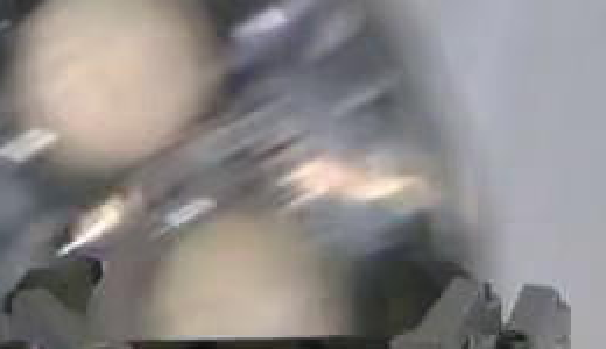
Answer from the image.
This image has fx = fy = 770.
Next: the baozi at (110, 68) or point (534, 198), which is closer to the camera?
The baozi at (110, 68)
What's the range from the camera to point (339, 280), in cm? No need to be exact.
About 31 cm
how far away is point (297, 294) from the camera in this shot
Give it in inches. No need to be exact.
About 11 in
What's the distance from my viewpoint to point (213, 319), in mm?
About 281 mm
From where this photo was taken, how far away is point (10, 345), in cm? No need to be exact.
About 15 cm
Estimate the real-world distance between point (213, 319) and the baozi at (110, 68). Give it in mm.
About 98 mm
